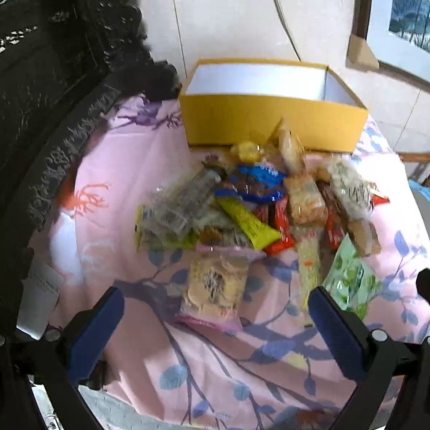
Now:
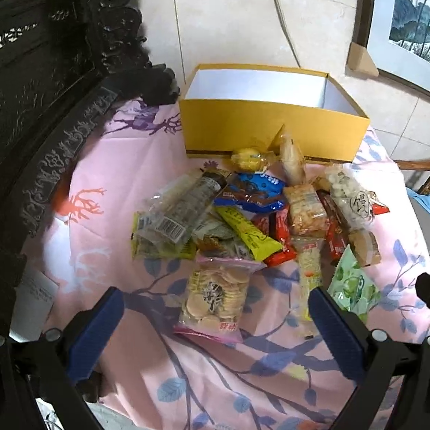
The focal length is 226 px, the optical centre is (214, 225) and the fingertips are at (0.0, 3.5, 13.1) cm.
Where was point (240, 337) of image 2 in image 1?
[240, 325]
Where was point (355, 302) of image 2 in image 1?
[354, 291]
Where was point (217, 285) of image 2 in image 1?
[218, 273]
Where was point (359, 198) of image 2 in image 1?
[358, 188]
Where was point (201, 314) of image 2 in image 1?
[202, 302]
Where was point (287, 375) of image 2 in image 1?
[287, 364]
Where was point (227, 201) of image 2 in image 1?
[227, 192]
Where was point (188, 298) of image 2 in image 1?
[190, 287]
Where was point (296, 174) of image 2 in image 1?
[295, 165]
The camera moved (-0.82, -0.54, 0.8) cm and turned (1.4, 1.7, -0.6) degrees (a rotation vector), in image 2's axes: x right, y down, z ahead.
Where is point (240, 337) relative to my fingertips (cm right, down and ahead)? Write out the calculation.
Match in image 1: (240, 325)
Lens distortion: too large to triangulate
Depth by eye ~ 23.9 cm
Right of the camera ~ 3.0 cm
Down from the camera ~ 13.1 cm
Offset = (right, down, depth) - fingertips = (3.0, 13.1, 23.9) - (0.0, 3.5, 13.1) = (3.0, 9.6, 10.8) cm
Between the fingers? no
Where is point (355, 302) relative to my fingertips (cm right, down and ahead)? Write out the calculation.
Match in image 1: (354, 291)
Lens distortion: too large to triangulate
Depth by eye ~ 23.3 cm
Right of the camera ~ 17.7 cm
Down from the camera ~ 9.7 cm
Offset = (right, down, depth) - fingertips = (17.7, 9.7, 23.3) - (0.0, 3.5, 13.1) = (17.7, 6.2, 10.2) cm
Between the fingers? no
